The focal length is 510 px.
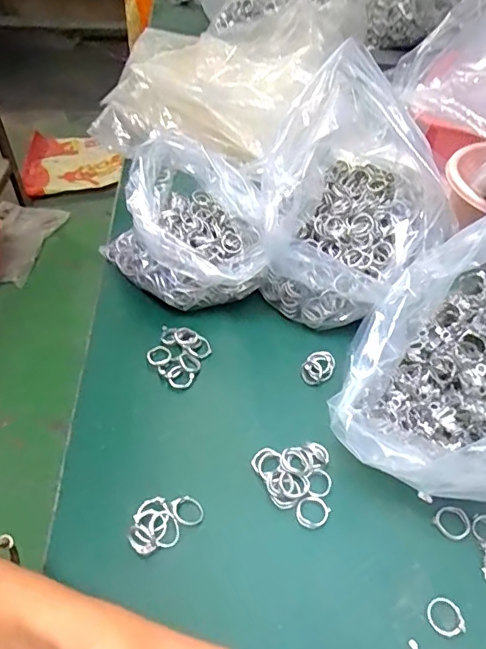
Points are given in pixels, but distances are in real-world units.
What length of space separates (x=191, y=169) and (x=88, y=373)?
0.215 meters

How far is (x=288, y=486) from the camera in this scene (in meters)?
0.364

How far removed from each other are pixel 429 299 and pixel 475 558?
177 mm

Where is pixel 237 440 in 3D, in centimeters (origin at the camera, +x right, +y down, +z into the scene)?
(-0.4, 8.9, 39.1)

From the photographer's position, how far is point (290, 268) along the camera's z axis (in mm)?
461

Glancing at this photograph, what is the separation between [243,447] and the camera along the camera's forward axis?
38.7cm

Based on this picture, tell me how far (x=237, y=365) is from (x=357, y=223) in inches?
6.74

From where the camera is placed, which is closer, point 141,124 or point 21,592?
point 21,592

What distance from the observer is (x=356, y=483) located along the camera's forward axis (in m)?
0.375

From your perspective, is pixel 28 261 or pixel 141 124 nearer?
pixel 141 124

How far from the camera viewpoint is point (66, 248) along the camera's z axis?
60.35 inches

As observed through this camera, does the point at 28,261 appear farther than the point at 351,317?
Yes

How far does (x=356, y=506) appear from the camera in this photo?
36.4 centimetres

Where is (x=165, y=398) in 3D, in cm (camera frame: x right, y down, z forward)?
(-6.3, 6.1, 41.5)

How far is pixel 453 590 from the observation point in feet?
1.081

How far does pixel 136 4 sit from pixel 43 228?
2.239 ft

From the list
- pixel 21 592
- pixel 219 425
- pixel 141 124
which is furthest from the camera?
pixel 141 124

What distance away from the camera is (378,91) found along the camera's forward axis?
44.1cm

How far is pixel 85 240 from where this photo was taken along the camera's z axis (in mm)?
1548

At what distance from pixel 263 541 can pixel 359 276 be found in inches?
9.23

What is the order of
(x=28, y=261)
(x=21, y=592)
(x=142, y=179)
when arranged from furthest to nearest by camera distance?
1. (x=28, y=261)
2. (x=142, y=179)
3. (x=21, y=592)

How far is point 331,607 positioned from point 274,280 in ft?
0.882

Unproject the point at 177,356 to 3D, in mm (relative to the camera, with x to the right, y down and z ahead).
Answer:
(-56, 27, 439)
